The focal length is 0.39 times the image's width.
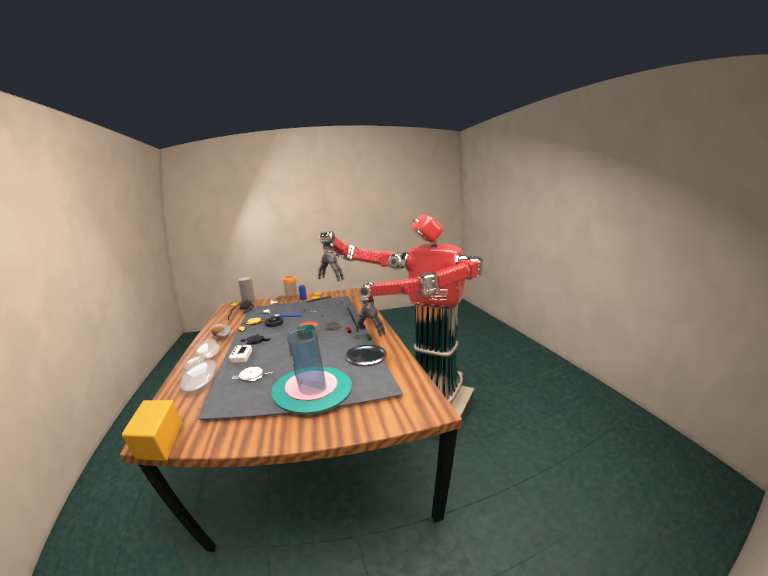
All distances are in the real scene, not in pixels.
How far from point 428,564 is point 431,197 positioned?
13.406 ft

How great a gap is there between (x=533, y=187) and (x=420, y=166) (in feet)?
5.608

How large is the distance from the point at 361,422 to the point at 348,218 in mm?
3234

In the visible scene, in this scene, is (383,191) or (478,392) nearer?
(478,392)

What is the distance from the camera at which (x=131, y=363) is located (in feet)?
7.162

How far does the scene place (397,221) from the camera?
4.065 meters

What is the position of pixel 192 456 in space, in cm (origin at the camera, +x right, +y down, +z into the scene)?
(-64.8, 57.0, 75.7)

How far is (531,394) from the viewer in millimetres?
2141

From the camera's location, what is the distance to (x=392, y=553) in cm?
101.1

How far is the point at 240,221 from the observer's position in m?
3.512

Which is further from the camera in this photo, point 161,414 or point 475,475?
point 475,475

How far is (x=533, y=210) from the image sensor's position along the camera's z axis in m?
2.845

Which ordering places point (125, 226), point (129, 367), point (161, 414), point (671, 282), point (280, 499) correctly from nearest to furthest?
1. point (161, 414)
2. point (280, 499)
3. point (671, 282)
4. point (129, 367)
5. point (125, 226)

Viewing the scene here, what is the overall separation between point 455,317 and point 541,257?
5.424 feet

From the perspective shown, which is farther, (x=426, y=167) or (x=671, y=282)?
(x=426, y=167)

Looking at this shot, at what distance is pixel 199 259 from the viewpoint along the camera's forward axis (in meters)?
3.471

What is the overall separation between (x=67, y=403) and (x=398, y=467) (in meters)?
2.399

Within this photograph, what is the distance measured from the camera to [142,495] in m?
1.098

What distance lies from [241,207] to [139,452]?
337.6cm

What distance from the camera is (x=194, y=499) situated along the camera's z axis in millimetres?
1196

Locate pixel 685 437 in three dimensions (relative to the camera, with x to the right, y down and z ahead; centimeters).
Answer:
(220.0, 109.1, 118.2)

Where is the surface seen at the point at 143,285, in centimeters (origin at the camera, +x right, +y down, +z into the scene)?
(-272.6, -2.8, 263.7)

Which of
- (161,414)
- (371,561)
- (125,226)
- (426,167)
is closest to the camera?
(161,414)
